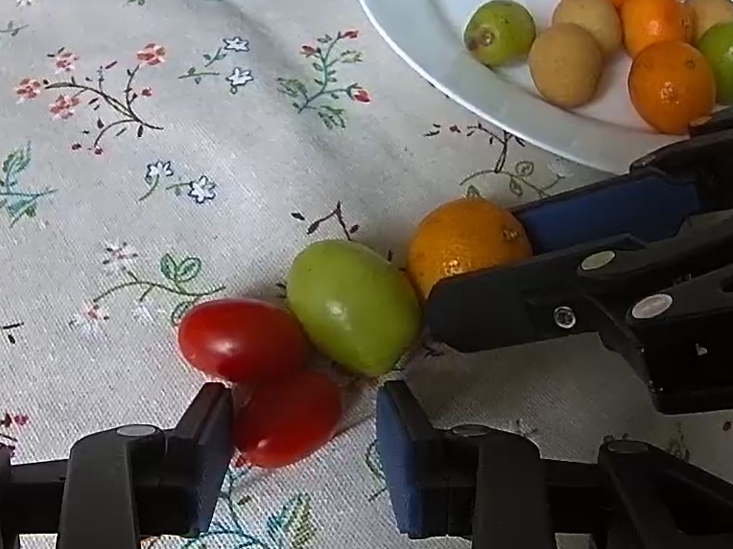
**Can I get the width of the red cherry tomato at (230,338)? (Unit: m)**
Around 0.020m

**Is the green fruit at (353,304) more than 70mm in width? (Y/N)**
N

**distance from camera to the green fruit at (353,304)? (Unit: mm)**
Around 167mm

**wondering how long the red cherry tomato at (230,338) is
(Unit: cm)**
Around 3.1cm

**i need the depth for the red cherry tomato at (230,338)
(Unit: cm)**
Around 16.6cm

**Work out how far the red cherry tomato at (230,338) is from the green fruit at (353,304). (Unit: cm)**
Around 3.0cm

